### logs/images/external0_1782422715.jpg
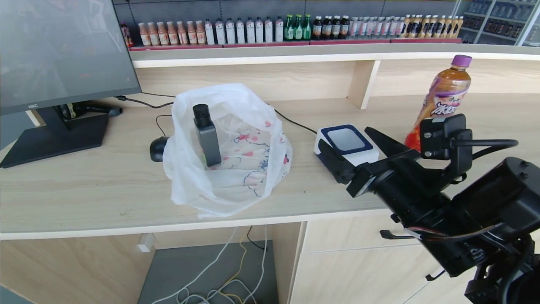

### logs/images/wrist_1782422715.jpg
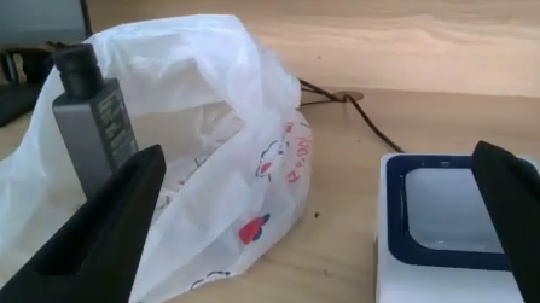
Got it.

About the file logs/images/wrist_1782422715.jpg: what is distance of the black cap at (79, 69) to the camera Approximately 350 millimetres
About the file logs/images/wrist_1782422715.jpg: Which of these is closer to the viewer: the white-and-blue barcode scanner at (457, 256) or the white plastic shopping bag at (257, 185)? The white-and-blue barcode scanner
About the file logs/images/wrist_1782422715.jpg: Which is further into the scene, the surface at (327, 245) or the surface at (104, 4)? The surface at (104, 4)
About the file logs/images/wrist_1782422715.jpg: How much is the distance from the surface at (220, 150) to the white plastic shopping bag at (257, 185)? Approximately 38 millimetres
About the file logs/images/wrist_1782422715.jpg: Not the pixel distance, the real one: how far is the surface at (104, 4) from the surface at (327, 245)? Approximately 635 millimetres
